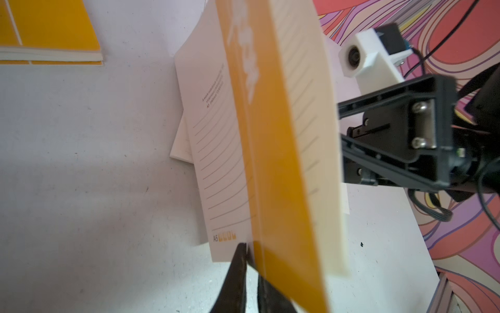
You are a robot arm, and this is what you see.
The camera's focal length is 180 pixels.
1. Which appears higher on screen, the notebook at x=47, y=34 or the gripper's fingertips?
The notebook at x=47, y=34 is higher in the 2D image.
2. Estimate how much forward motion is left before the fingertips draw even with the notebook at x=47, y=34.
Still 0.089 m.
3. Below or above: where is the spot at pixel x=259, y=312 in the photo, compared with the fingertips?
In the photo, the spot at pixel x=259, y=312 is below the fingertips.
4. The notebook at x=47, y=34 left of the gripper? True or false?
True
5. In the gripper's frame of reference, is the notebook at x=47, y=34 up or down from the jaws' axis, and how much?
Move the gripper 0.104 m up.
